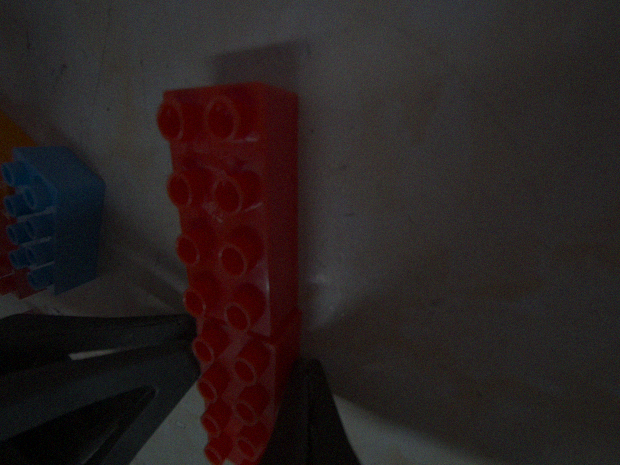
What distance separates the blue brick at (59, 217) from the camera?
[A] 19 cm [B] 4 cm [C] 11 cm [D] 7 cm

[C]

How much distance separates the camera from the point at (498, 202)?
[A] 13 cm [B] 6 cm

[B]

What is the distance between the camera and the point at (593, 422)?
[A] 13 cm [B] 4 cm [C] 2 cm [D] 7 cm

[D]

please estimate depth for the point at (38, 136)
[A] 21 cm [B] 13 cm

[B]

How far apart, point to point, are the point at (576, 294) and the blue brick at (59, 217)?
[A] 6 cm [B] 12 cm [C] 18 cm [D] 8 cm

[C]

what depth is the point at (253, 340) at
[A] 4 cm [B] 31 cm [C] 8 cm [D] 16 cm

[C]

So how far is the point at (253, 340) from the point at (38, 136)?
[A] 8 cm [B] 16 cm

[B]

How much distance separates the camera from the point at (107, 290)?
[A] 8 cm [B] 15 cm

[B]

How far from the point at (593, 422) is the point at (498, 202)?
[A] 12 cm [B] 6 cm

[B]

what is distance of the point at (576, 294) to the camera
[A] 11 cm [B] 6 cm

[B]

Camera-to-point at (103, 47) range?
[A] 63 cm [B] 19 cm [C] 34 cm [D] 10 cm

[D]

